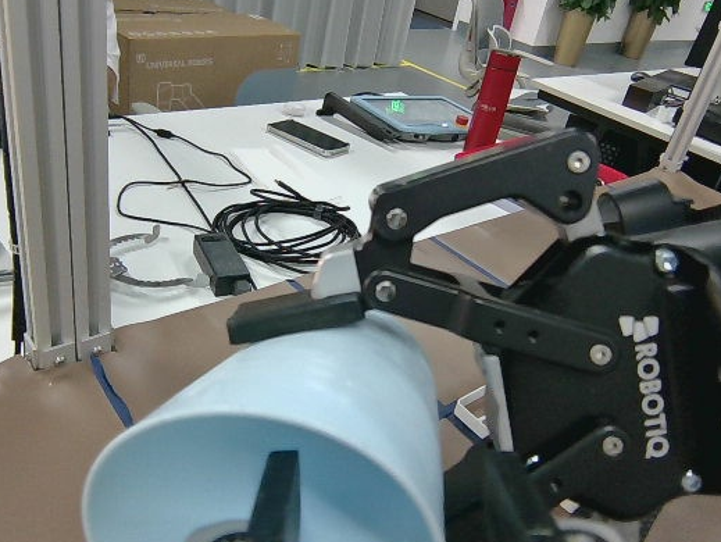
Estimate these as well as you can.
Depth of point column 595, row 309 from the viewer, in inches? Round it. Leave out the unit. 7
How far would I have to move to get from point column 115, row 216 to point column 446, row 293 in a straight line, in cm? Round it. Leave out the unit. 85
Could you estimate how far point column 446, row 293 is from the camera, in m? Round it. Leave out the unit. 0.17
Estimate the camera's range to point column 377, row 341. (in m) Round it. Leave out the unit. 0.18
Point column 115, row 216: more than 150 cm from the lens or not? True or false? false
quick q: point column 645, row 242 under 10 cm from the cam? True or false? false
